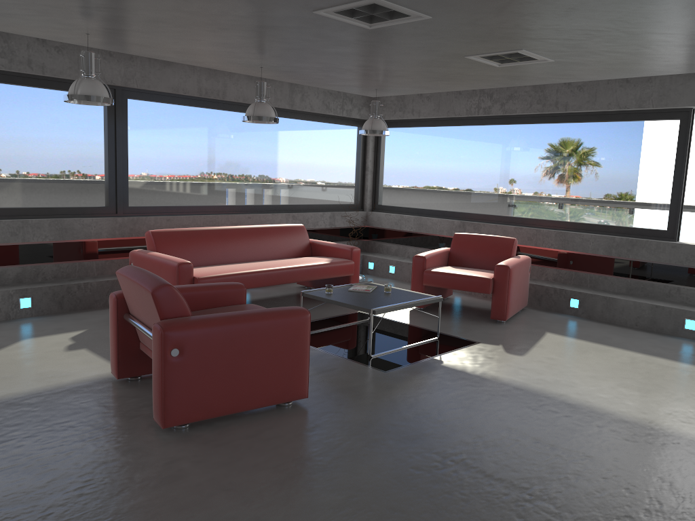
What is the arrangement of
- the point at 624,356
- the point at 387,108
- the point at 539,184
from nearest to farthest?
the point at 624,356, the point at 539,184, the point at 387,108

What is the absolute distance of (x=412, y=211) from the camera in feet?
31.3

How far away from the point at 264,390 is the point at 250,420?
209mm

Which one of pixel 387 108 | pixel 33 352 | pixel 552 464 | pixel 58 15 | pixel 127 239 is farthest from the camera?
pixel 387 108

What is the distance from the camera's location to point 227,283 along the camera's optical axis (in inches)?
190

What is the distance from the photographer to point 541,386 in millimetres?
4712

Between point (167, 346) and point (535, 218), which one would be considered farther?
point (535, 218)

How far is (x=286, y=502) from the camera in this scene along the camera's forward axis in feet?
9.56

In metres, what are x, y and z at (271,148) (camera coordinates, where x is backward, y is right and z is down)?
(-8.63, -1.09, -1.61)

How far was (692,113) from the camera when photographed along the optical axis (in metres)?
6.74

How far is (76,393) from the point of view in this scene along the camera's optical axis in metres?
4.18

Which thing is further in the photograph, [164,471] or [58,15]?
[58,15]

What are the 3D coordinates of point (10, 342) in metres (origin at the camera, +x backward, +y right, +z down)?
(-5.27, -2.95, 0.72)

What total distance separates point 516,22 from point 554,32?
409mm

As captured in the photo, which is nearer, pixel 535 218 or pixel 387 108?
pixel 535 218

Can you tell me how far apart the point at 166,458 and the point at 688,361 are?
185 inches

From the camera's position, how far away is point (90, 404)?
13.1 feet

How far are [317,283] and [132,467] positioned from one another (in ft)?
16.2

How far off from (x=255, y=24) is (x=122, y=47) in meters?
1.79

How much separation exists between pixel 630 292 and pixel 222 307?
499cm

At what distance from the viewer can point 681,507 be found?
119 inches

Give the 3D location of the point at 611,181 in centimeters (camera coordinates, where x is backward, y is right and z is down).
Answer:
(-740, 324, -97)

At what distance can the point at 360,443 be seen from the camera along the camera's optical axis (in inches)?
141
